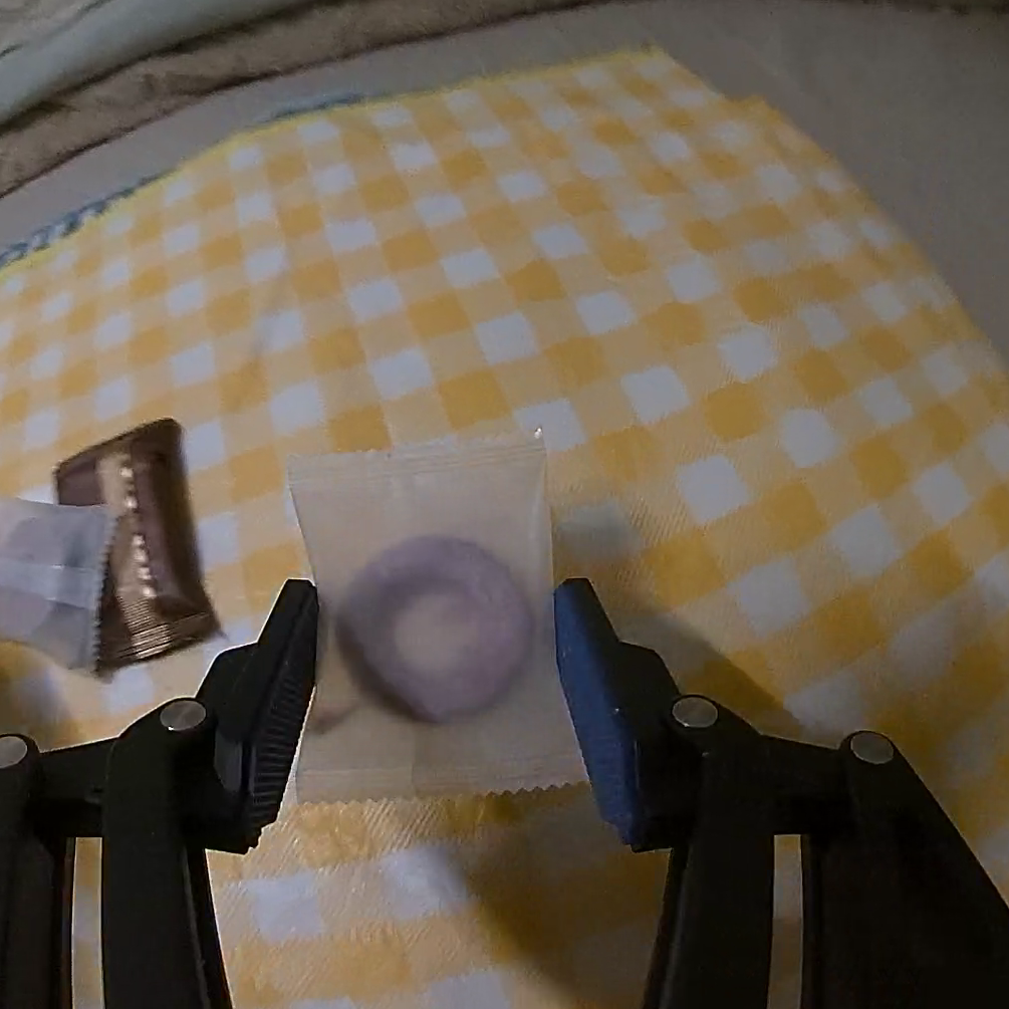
Taking horizontal pixel position as a number rising toward the right, does the brown packet near [153, 603] score higher than the small purple sweet near [437, 621]? no
To centre the brown packet near [153, 603] in the photo, should the brown packet near [153, 603] be slid left or right, as seen from the camera? right
Suppose one were moved onto the camera's line of sight to the other, both keeping their distances. Which of the frosted white packet near [437, 695] or the brown packet near [153, 603] would be blocked? the brown packet
